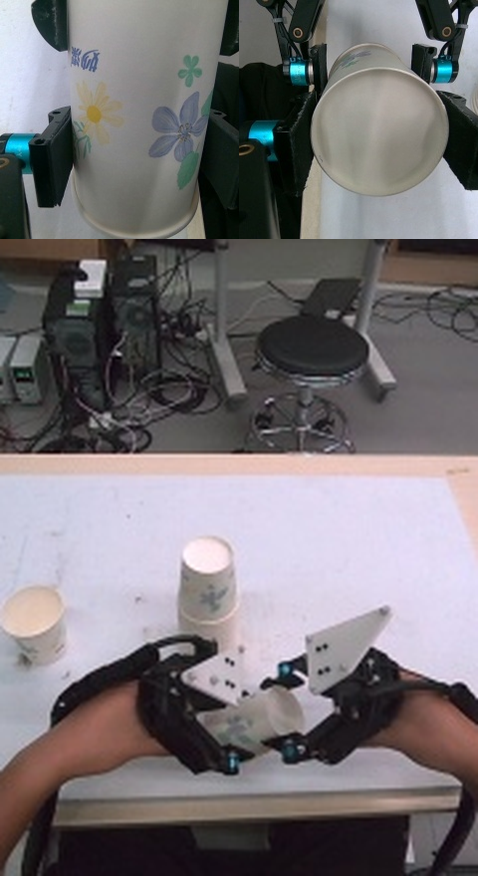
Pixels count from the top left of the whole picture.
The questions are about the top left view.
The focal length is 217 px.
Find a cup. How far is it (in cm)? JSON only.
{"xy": [138, 123], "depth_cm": 6.9}
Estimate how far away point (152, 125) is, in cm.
6.9
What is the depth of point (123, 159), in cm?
7.5
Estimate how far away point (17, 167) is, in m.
0.06
